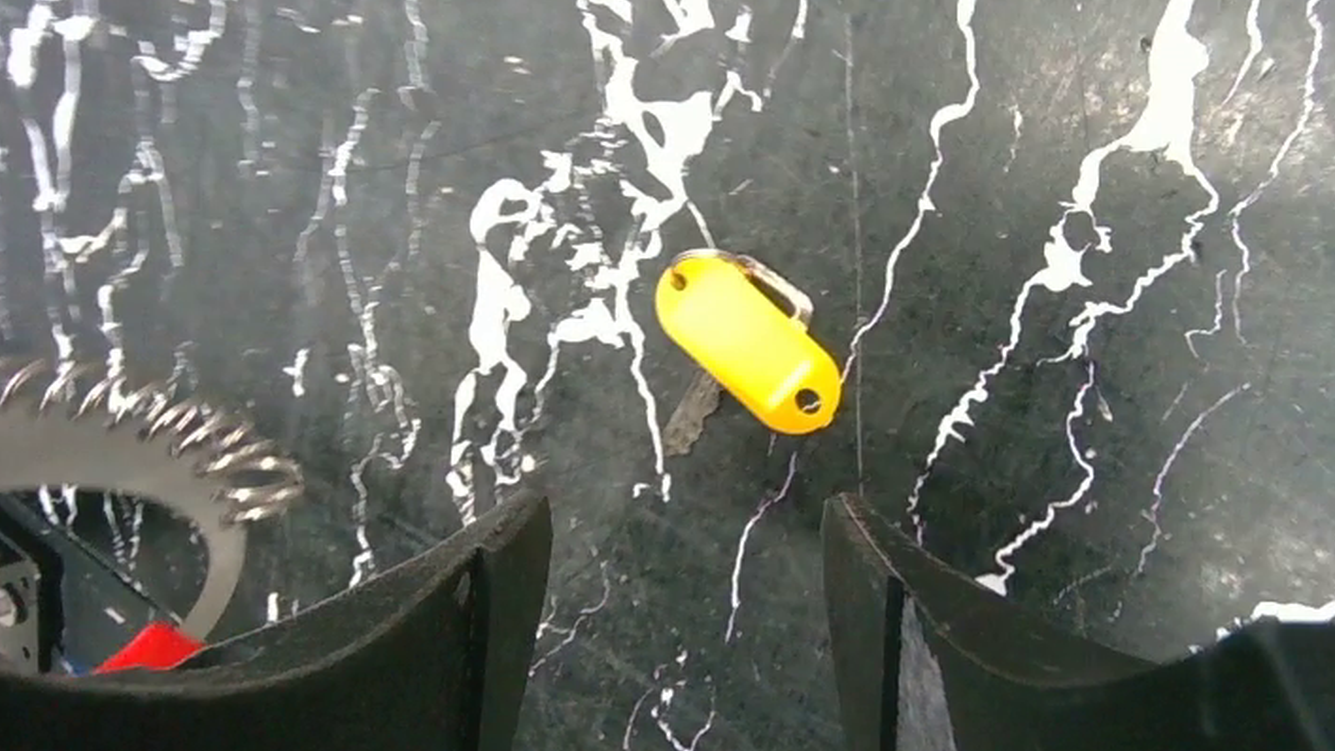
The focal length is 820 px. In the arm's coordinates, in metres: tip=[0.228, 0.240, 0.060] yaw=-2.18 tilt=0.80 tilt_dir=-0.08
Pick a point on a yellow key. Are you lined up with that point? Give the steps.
Yellow key: at (748, 344)
Spot straight below the gripper: (781, 453)
Gap right in the picture ≈ -0.005 m
Gap up in the picture ≈ 0.026 m
Picture right, in the arm's axes = (cos(yaw), sin(yaw)) = (cos(-2.18), sin(-2.18)) = (-0.572, -0.820)
Picture up, in the arm's axes = (-sin(yaw), cos(yaw)) = (0.820, -0.572)
Move = gap right · picture right + gap up · picture up = -0.005 · (-0.572, -0.820) + 0.026 · (0.820, -0.572) = (0.024, -0.011) m
New position = tip + move = (0.228, 0.240) + (0.024, -0.011) = (0.252, 0.229) m
Length of the move = √(0.024² + (-0.011)²) = 0.026 m
Lined up (within 0.02 m)? 0.026 ≥ 0.02, so no
